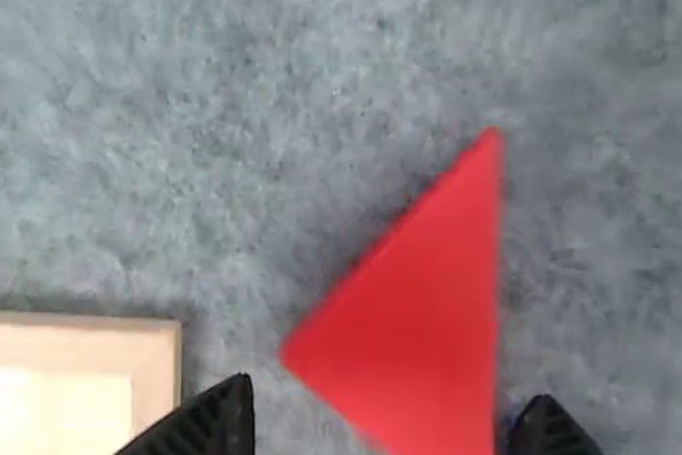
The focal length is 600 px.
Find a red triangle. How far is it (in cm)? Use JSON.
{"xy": [397, 350], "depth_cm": 13.8}
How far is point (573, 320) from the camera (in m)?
0.145
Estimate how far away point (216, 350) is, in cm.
14.3
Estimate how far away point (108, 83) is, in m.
0.128
